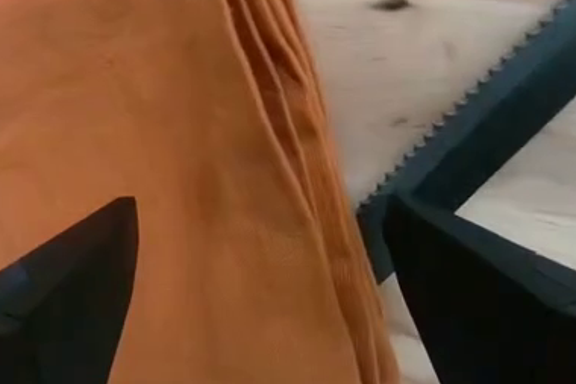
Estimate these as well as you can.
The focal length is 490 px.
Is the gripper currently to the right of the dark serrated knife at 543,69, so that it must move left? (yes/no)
no
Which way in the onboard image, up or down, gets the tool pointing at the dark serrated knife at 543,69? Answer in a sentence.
For the jaws to point directly at the dark serrated knife at 543,69, the camera frame direction is up.
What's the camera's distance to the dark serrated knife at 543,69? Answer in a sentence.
From the look of it, the dark serrated knife at 543,69 is 9.5 cm from the camera.
